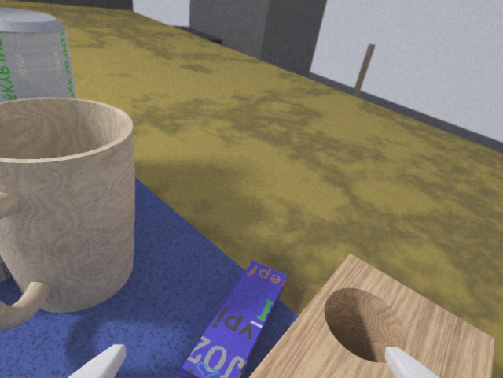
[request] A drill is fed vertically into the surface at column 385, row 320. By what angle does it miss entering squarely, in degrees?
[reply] 90°
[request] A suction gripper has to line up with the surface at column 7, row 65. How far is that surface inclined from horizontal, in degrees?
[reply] 90°
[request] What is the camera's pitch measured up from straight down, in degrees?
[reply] 57°
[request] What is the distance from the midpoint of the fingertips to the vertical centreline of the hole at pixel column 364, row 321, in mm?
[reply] 62 mm
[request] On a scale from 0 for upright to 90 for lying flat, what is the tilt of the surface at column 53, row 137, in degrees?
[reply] 2°
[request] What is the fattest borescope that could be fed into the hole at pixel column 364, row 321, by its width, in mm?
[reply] 39 mm
